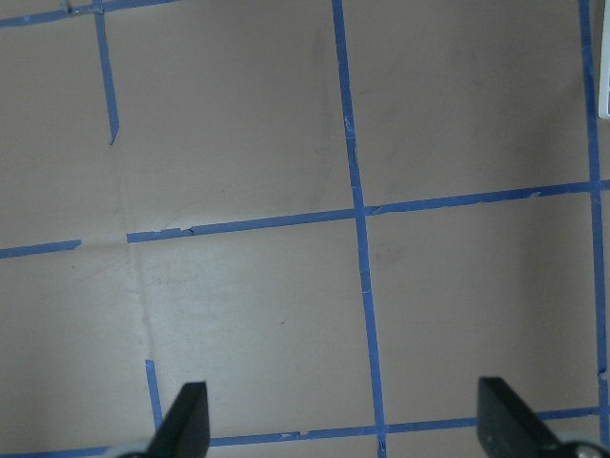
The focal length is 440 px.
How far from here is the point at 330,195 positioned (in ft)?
1.51

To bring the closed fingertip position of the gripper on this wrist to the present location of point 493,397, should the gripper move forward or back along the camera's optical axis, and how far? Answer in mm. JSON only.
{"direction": "back", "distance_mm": 27}

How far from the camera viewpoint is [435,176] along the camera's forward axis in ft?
1.49

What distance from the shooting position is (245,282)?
1.561 feet

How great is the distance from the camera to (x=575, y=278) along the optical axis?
17.98 inches

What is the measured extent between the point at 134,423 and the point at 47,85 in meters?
0.38

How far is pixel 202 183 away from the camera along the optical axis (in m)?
0.47

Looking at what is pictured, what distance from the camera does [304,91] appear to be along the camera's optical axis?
0.45 meters

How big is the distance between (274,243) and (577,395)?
0.36m

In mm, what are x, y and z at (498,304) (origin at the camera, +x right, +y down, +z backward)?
(200, 79, -464)

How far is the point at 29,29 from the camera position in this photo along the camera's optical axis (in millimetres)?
458

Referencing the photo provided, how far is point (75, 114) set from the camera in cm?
46.5

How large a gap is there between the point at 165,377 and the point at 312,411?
0.547ft

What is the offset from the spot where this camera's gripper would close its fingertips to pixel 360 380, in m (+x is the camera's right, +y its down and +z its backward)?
(0.046, 0.106, -0.321)

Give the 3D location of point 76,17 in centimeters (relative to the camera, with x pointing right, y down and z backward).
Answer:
(-23.7, -21.8, -45.4)

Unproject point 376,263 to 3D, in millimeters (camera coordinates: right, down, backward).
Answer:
(73, 36, -466)

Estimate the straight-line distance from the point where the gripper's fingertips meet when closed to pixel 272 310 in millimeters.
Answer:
323

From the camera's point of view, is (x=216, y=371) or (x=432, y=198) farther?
(x=216, y=371)

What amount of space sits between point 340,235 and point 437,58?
7.92 inches

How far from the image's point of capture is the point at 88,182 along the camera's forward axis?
0.47 meters

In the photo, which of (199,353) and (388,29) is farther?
(199,353)

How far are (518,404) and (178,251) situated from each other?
0.40 metres

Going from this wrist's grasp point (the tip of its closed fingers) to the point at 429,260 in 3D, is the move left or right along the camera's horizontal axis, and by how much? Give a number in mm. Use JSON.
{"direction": "right", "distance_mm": 116}

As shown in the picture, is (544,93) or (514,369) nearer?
(544,93)

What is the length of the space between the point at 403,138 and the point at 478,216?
11.1 centimetres
